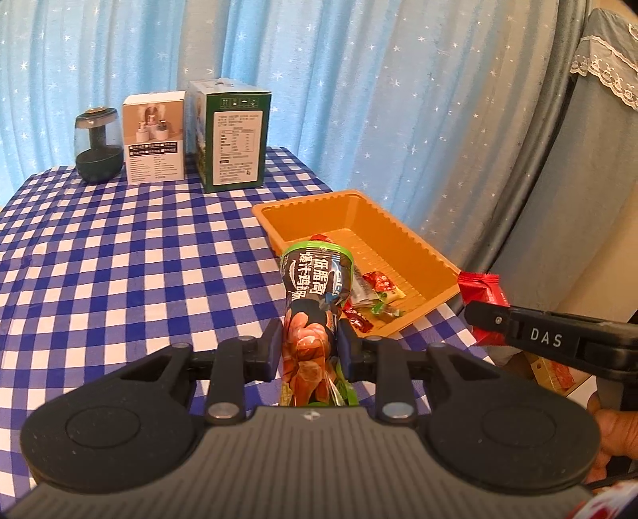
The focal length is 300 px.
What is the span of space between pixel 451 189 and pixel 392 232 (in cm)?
81.5

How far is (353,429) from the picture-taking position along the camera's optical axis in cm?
5.5

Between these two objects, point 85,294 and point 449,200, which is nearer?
point 85,294

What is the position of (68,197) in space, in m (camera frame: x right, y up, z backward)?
(-0.532, 0.121, -0.485)

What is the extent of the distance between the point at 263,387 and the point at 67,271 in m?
0.342

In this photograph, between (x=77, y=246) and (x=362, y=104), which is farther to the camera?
(x=362, y=104)

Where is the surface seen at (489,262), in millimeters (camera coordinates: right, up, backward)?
(812, -43, -1178)

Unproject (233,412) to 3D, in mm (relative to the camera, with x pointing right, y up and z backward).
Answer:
(-18, -36, -59)

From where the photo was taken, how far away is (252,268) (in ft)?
1.403

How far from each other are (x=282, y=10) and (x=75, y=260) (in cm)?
75.5

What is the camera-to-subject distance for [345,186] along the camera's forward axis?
3.339 ft

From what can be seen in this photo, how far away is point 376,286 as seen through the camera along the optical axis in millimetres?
413

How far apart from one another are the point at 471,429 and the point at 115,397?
83 mm

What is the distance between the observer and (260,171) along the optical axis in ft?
1.950

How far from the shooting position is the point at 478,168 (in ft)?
3.359

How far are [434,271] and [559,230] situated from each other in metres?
0.856

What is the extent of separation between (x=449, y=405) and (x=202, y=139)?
0.579 meters

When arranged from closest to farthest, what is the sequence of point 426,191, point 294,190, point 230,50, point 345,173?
point 294,190
point 230,50
point 345,173
point 426,191

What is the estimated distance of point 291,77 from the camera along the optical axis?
0.727 m

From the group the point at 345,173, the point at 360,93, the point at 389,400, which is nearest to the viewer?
the point at 389,400

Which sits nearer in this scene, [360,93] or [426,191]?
[360,93]

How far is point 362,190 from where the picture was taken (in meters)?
1.023

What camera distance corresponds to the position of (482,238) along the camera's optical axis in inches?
46.04
